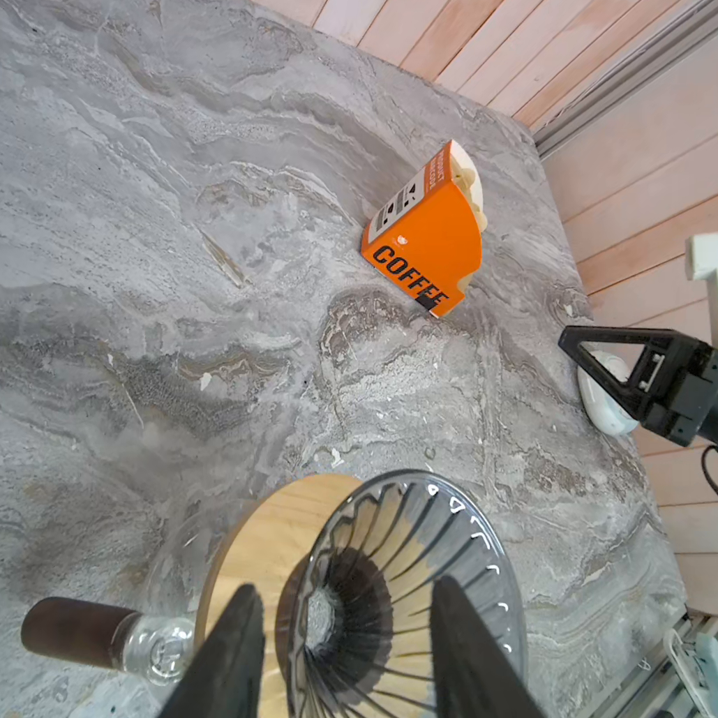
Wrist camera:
From fingertips to the orange box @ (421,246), what's the distance? I need it in cm.
Answer: 37.0 centimeters
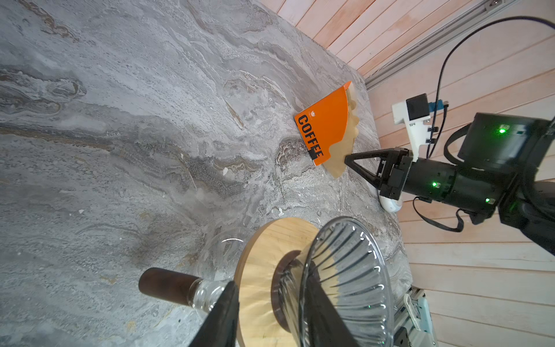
From fingertips to the brown handle, what's the distance? I need it in cm.
Answer: 11.3 centimeters
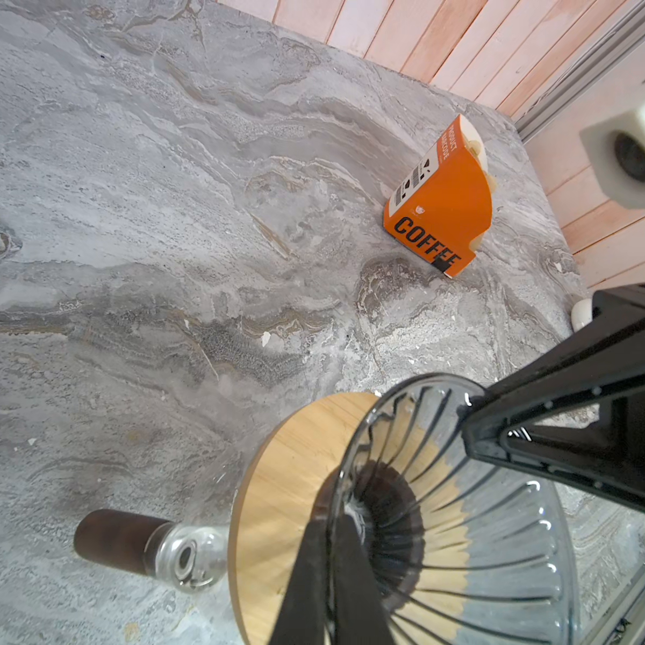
From fingertips to the orange box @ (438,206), what's the distance? I need it in cm.
Answer: 35.2 centimeters
